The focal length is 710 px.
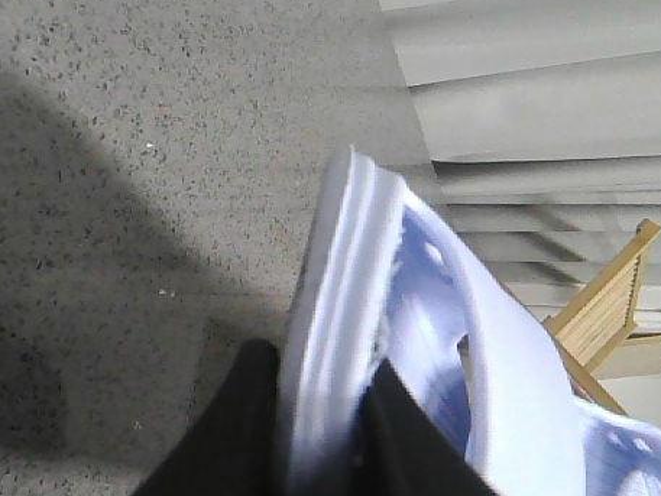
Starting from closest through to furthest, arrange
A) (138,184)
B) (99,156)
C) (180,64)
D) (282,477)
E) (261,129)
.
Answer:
(282,477), (99,156), (138,184), (180,64), (261,129)

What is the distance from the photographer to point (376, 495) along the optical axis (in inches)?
3.28

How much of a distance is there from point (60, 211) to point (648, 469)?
332 mm

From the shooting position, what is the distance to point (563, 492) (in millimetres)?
149

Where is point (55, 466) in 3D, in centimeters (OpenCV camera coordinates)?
(-9.1, 7.2, 24.1)

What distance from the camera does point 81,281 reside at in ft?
0.820

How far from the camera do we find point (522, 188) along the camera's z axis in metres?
1.008

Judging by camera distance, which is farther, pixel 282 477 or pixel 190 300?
pixel 190 300

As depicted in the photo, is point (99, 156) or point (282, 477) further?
point (99, 156)

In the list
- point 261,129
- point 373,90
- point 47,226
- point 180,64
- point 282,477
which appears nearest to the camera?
point 282,477

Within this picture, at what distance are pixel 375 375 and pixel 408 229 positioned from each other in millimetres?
51

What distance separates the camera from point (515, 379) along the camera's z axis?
0.142 metres

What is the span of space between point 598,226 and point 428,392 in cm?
100.7

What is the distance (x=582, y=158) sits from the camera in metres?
0.916

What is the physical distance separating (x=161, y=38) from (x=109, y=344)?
5.01 inches

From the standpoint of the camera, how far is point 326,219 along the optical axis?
108mm

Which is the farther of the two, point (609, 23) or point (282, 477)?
point (609, 23)

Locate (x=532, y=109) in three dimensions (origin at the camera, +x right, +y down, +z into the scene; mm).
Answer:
(229, -158, 806)

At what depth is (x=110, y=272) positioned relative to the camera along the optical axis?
26.5cm

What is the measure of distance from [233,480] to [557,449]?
0.306ft

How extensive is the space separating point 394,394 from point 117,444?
20.5 centimetres

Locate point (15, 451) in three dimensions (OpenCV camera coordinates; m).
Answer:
(-0.097, 0.062, 0.224)

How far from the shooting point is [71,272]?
0.800 ft
